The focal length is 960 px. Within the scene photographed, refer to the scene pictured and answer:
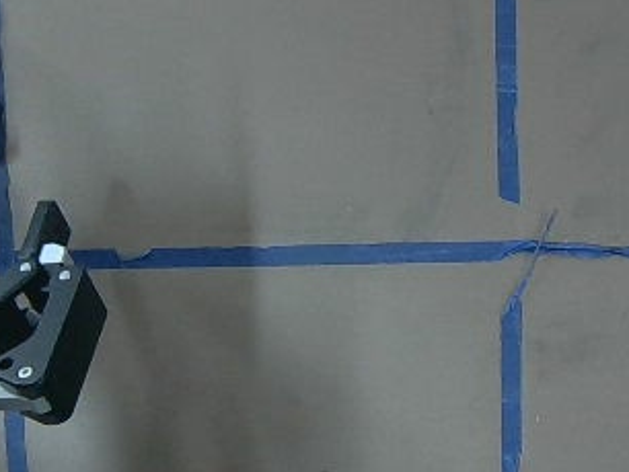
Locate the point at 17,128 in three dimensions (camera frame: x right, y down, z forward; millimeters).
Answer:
(-142, -52, 484)

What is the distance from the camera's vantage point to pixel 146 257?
482mm

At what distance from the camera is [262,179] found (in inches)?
18.50

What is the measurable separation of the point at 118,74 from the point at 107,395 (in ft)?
0.52

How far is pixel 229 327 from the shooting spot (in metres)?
0.48

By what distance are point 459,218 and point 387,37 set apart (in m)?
0.09

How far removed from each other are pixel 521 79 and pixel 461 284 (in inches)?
4.07

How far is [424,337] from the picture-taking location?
1.533 feet

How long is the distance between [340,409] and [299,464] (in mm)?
35

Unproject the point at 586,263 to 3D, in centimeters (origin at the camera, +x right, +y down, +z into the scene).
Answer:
(13.2, 1.4, 45.2)

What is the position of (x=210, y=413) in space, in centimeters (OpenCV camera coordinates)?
(-5.1, 8.8, 48.7)

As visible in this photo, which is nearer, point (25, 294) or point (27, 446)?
point (25, 294)

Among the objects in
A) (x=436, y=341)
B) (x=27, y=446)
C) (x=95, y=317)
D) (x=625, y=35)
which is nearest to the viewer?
(x=95, y=317)

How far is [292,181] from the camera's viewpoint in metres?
0.47

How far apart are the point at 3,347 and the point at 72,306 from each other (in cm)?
3.3

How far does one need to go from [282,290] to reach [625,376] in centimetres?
17.4

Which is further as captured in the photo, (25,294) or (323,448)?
(323,448)

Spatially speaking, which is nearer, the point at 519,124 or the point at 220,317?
the point at 519,124

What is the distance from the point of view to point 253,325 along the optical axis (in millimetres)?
479

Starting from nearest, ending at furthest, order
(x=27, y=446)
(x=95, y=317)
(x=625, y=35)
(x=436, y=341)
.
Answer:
1. (x=95, y=317)
2. (x=625, y=35)
3. (x=436, y=341)
4. (x=27, y=446)

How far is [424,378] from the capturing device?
1.540 feet

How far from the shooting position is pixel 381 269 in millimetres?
467

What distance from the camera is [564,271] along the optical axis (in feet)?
1.49
